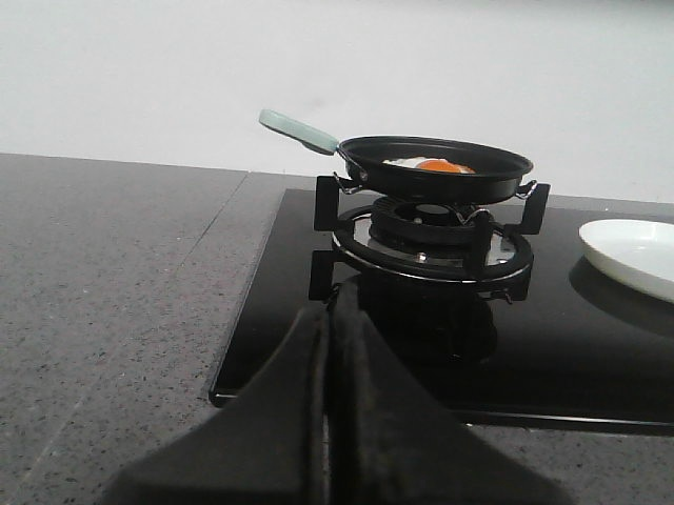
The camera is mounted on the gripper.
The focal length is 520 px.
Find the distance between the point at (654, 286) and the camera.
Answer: Looking through the camera, the point at (654, 286) is about 388 mm away.
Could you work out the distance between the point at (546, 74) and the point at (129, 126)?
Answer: The point at (546, 74) and the point at (129, 126) sit about 576 mm from each other.
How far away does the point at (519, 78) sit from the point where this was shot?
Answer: The z-distance from the camera to the point at (519, 78) is 704 mm.
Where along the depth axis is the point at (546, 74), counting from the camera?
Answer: The distance from the camera to the point at (546, 74) is 703 mm.
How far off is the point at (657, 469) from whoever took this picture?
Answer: The distance between the lens and the point at (657, 469) is 236 mm.
